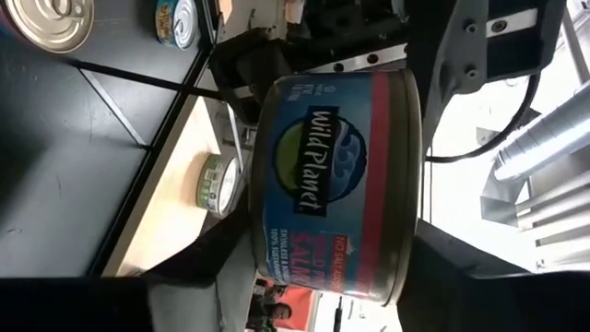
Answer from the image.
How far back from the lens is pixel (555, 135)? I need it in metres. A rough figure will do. 2.27 metres.
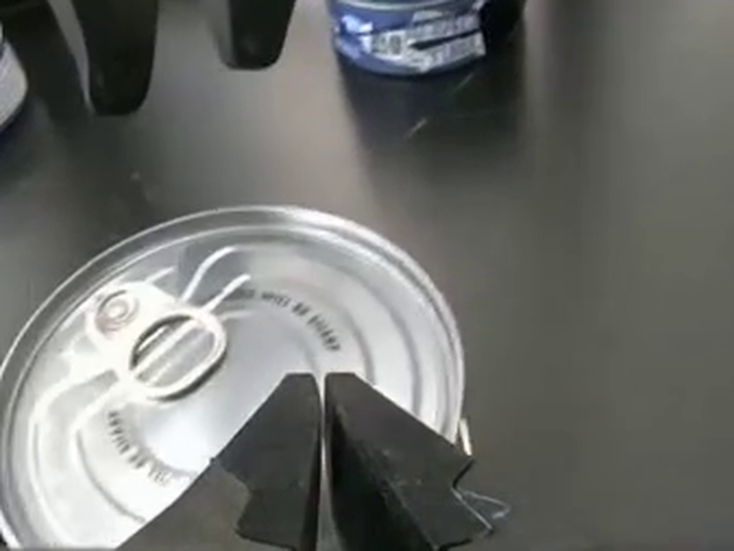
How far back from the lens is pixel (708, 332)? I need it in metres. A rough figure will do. 0.21 metres.
